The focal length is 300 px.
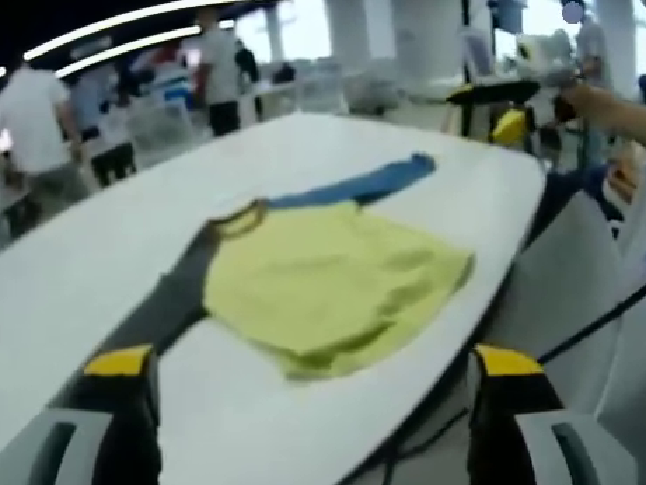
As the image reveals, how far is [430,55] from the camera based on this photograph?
155.98 inches

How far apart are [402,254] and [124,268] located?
517 millimetres

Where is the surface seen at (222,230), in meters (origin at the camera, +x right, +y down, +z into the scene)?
(-0.194, -0.022, 0.552)

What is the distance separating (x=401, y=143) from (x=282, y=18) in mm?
5518

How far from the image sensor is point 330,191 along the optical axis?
643 mm

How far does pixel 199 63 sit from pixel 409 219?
2.056 m

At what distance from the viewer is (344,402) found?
27.8 centimetres

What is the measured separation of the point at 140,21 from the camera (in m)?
3.686

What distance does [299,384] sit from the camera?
30.0 cm

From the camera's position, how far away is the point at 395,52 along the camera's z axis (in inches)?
157.42

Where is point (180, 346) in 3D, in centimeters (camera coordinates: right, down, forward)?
(-18.8, 14.1, 34.7)

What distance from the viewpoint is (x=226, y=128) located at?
2.109m

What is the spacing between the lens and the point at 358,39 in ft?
12.231

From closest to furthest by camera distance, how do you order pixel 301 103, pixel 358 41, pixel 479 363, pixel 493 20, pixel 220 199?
pixel 479 363 → pixel 220 199 → pixel 493 20 → pixel 301 103 → pixel 358 41

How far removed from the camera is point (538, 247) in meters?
0.360

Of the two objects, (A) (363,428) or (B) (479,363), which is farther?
(A) (363,428)

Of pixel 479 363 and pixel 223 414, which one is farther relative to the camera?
pixel 223 414

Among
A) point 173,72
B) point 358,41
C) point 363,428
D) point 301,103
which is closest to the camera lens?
point 363,428

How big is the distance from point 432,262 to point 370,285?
0.099 metres

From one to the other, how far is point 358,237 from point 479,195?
11.97 inches

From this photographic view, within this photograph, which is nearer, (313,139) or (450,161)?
(450,161)

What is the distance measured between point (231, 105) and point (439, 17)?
12.655 ft

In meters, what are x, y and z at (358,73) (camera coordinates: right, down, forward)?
(0.459, -2.110, 3.307)
